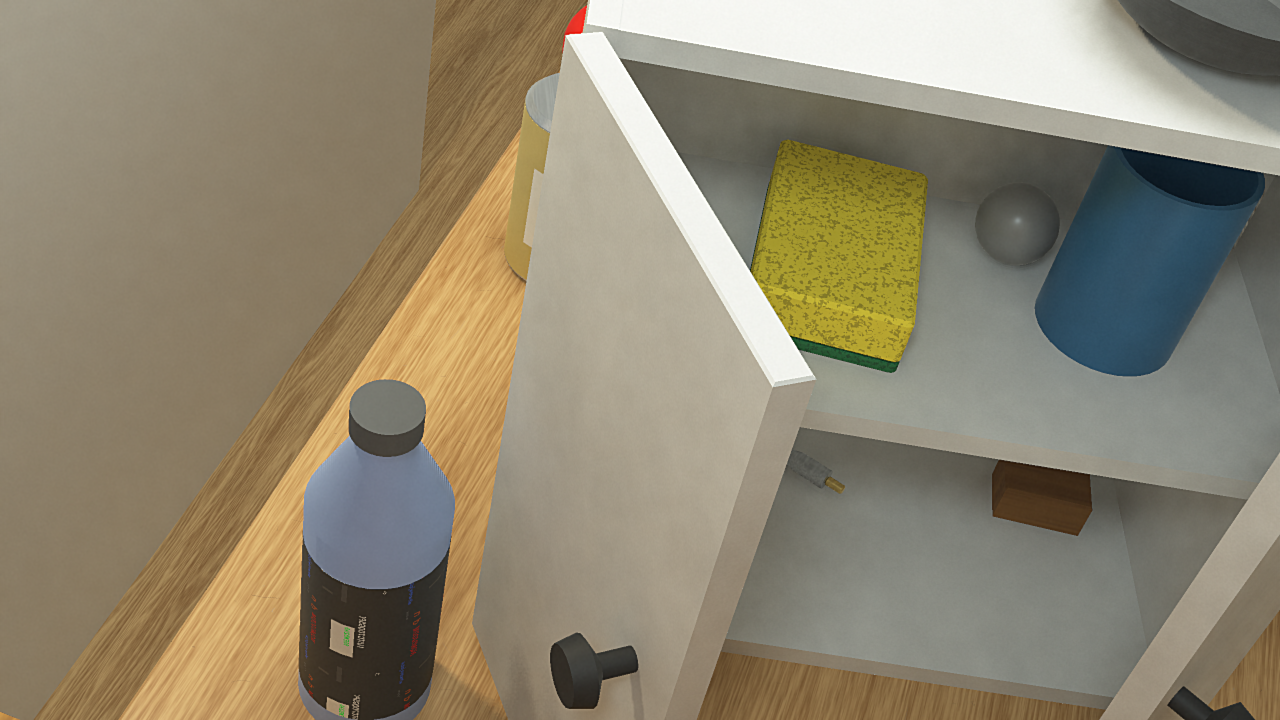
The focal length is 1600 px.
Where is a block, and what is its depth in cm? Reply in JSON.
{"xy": [1041, 496], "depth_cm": 87.6}
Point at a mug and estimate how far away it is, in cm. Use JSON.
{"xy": [1142, 257], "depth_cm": 68.8}
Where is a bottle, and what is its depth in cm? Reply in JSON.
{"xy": [374, 563], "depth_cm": 65.1}
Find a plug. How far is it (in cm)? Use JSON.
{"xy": [813, 471], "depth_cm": 88.0}
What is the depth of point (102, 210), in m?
1.32
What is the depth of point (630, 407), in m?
0.55
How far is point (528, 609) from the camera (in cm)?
70.0
